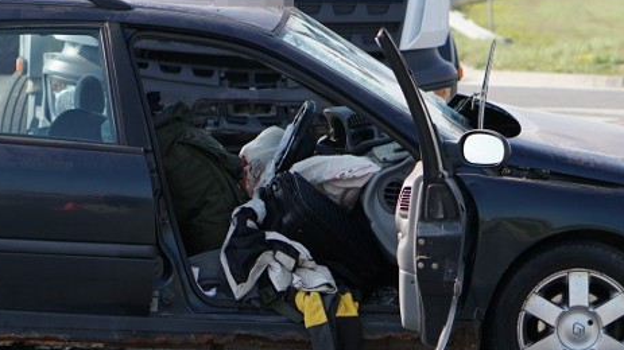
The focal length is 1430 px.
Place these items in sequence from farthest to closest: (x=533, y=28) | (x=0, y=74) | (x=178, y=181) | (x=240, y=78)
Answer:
(x=533, y=28) → (x=240, y=78) → (x=178, y=181) → (x=0, y=74)

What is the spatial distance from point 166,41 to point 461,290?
1446 mm

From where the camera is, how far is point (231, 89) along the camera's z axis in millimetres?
8539

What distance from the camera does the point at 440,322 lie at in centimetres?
493

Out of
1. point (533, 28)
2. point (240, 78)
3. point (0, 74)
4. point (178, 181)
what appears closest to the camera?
point (0, 74)

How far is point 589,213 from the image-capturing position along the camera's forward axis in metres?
5.12

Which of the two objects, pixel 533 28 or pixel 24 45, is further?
pixel 533 28

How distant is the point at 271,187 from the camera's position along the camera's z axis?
5.56m

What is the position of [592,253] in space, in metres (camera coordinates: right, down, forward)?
(0.99, 0.28, 5.16)

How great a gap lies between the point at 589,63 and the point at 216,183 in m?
24.3

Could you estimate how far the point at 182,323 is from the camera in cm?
517

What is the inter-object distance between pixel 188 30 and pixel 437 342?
1.46 metres

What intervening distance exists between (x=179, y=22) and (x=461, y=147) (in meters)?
1.14

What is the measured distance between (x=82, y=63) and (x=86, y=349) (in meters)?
1.41

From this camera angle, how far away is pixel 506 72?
29309 mm

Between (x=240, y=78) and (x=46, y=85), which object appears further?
(x=240, y=78)

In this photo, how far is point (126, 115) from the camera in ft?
17.0

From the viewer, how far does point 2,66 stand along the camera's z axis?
505 cm

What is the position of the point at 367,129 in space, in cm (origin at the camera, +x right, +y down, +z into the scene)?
(24, -20, 639)

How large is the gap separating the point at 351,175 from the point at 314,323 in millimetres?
758

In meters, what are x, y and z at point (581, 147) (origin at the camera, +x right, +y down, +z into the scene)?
(1.01, -0.10, 5.45)

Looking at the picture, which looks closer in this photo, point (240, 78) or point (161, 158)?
point (161, 158)

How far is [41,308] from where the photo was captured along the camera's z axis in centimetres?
516
